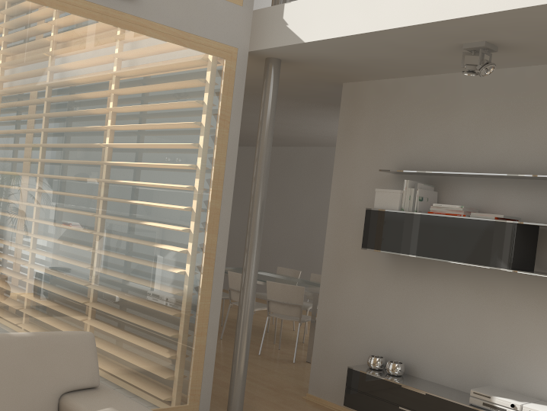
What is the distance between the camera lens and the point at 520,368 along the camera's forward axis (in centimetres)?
440

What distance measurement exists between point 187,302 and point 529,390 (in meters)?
2.35

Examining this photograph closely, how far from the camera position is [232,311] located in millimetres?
10099

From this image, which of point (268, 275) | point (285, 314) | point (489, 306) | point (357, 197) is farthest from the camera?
point (268, 275)

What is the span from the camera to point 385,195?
4.98 metres

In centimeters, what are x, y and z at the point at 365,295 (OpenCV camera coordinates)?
(73, 72, 539)

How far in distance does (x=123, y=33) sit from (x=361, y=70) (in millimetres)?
1863

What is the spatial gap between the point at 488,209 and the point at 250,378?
2.77 metres

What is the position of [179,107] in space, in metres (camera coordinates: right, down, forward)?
(-0.64, -0.67, 4.61)

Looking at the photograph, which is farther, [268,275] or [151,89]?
[268,275]

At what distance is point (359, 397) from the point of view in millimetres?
4961

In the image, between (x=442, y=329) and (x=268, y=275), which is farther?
(x=268, y=275)

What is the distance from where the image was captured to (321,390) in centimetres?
564

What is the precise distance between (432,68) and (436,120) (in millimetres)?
386

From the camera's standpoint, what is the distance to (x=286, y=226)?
11609 millimetres

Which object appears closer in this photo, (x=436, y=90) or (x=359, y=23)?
(x=359, y=23)

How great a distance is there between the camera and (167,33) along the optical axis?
451 cm

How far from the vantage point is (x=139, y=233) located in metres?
4.47

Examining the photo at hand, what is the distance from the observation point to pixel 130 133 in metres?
4.37

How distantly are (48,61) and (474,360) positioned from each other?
338 cm

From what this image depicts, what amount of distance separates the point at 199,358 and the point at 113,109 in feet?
6.16

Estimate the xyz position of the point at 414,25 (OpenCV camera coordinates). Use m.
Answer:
(0.80, -1.03, 3.92)

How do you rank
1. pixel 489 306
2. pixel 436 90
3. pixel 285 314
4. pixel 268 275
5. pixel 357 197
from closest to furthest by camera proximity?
1. pixel 489 306
2. pixel 436 90
3. pixel 357 197
4. pixel 285 314
5. pixel 268 275
